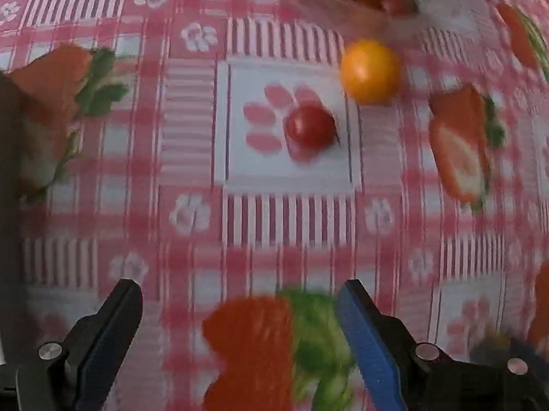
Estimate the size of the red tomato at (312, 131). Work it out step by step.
Physical size ≈ 2.5 cm
Endpoints: (296, 107), (324, 149)
Size in pixels = √((324 − 296)² + (149 − 107)²) = 50 px
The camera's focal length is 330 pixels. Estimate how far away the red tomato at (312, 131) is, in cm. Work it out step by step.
Distance from the camera = focal length × physical size / size in pixels = 330 × 2.5 / 50 = 16.5 cm
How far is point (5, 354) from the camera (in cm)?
11.1
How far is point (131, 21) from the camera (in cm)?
16.4
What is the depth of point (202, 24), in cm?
16.9
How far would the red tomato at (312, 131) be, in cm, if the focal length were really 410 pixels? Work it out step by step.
Distance from the camera = focal length × physical size / size in pixels = 410 × 2.5 / 50 = 20.5 cm
